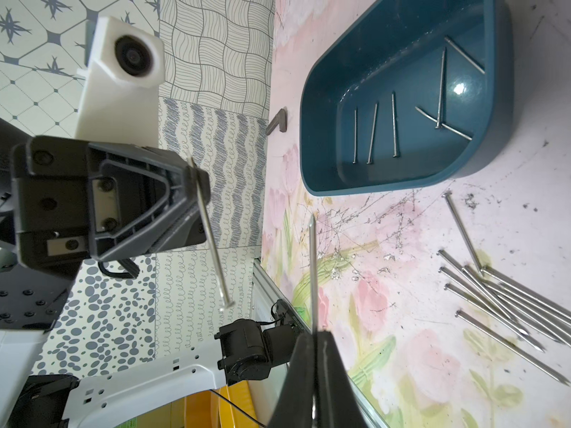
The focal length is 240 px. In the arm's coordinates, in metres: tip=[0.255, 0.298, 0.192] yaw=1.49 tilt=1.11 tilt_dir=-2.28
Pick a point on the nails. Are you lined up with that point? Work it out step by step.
Nails: pixel (510, 303)
Spot straight below the gripper: (509, 292)
Gap right in the picture: about 0.000 m
Gap up in the picture: about -0.008 m
Picture right, in the arm's axes = (cos(yaw), sin(yaw)) = (cos(1.49), sin(1.49)) = (0.081, 0.997)
Picture up, in the arm's axes = (-sin(yaw), cos(yaw)) = (-0.997, 0.081)
Move = gap right * picture right + gap up * picture up = 0.000 * (0.081, 0.997) + (-0.008) * (-0.997, 0.081) = (0.008, -0.001) m
Target = tip + move = (0.255, 0.298) + (0.008, -0.001) = (0.263, 0.297) m
Length of the move = sqrt(0.008^2 + (-0.001)^2) = 0.008 m
Lined up (within 0.02 m)? 0.008 < 0.02, so yes
